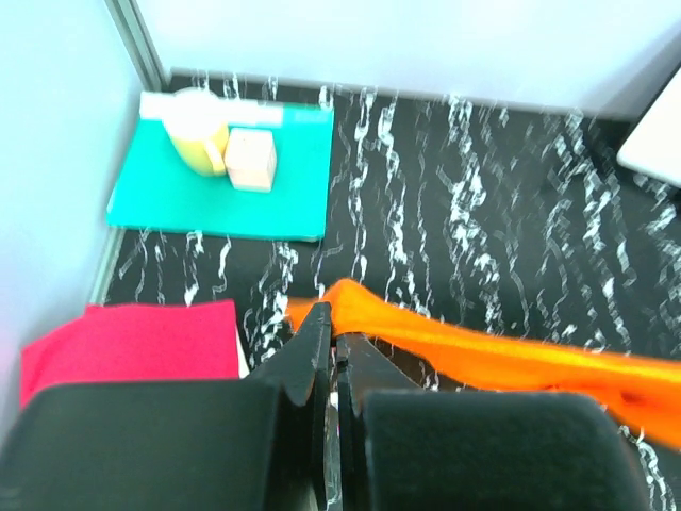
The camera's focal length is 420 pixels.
What's the z-distance of the yellow mug from the camera?
55.1 cm

How wide is the small box, so I know how far to open the claw?
7.2 cm

Give your best guess for how wide the yellow mug is.
7.8 cm

i need the depth for the small box
58.0 cm

What distance separates the yellow mug at column 195, row 122 from the small box at column 249, row 154?
8.1 cm

How long is the yellow mug, as best you can tell?
11.2 cm

